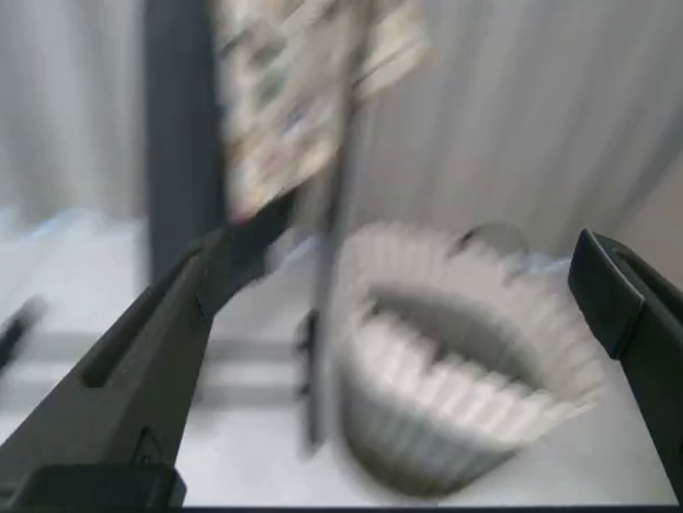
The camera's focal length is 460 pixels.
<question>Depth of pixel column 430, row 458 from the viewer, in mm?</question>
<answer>834 mm</answer>
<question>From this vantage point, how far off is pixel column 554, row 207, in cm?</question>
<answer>166.9 cm</answer>
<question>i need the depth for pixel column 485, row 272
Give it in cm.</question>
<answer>95.3 cm</answer>
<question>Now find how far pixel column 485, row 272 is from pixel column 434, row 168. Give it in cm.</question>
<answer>68.2 cm</answer>
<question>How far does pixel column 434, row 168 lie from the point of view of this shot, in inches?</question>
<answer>60.9 in</answer>
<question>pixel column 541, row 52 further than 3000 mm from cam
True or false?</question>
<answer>False</answer>
